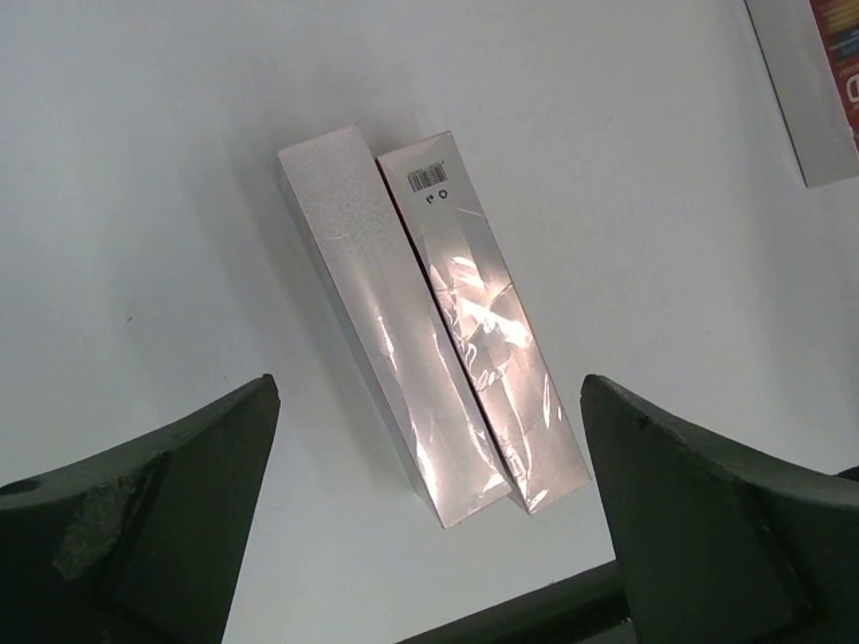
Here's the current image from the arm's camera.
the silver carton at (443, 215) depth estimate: 10.0 in
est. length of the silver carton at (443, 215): 7.5 in
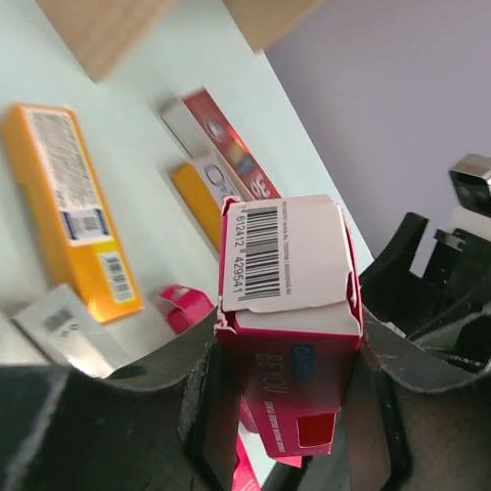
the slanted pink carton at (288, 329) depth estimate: 3.4 in
